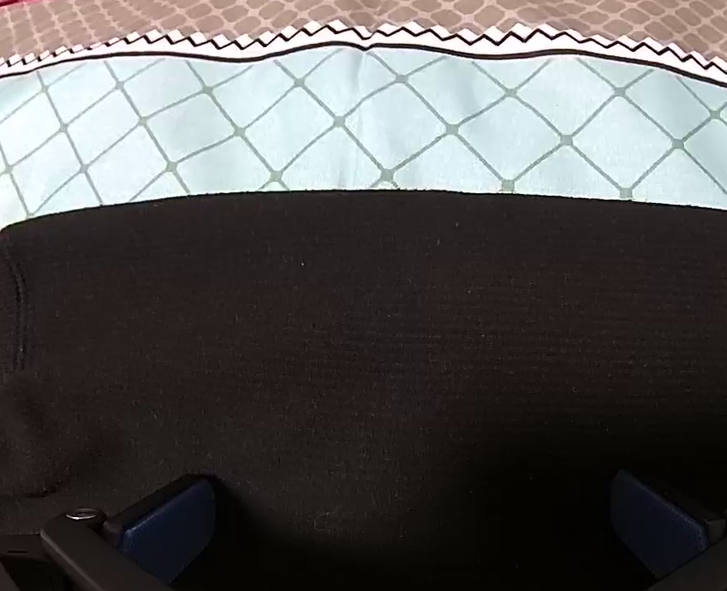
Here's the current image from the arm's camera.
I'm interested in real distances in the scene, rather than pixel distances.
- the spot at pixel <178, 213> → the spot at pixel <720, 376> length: 156 millimeters.
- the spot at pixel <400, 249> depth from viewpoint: 158 millimeters.
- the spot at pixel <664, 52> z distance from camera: 178 millimeters.
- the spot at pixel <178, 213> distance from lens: 171 millimeters.
